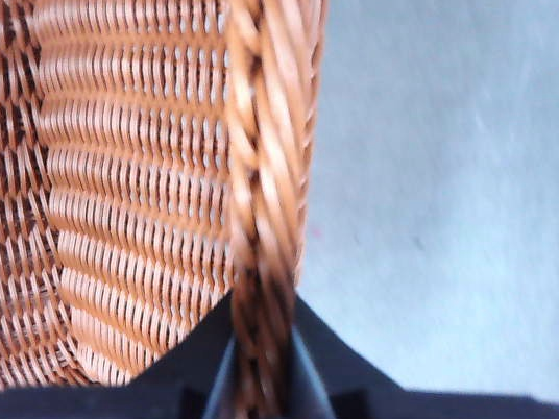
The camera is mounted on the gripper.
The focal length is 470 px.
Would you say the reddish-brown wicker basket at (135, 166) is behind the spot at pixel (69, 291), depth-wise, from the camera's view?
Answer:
No
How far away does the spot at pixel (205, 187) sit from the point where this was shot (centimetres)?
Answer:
~18.2 cm
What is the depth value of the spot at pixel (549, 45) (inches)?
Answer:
~16.9 in
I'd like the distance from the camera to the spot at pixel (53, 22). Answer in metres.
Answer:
~0.225 m
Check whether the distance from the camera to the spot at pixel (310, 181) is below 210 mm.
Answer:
No
